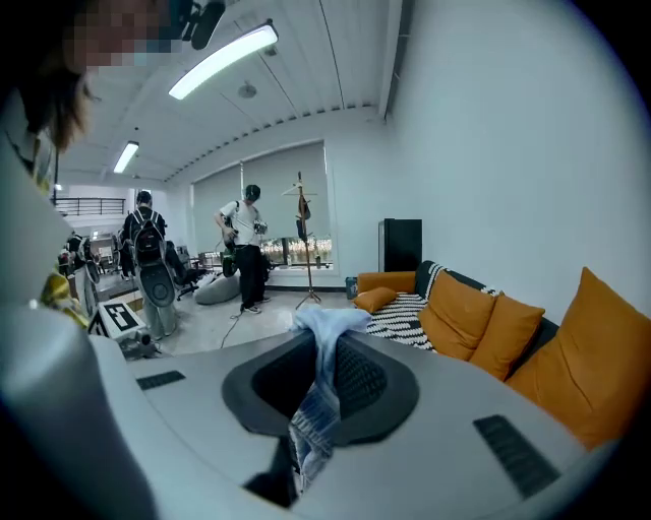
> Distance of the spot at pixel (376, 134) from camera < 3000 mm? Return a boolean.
True
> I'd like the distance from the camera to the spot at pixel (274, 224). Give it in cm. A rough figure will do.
~265 cm.
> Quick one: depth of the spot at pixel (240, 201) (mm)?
~1766 mm.
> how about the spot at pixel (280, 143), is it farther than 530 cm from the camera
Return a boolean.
False
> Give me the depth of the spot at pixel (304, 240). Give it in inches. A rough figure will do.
~71 in.
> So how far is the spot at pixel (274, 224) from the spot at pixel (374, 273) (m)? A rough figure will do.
~2.00 m.
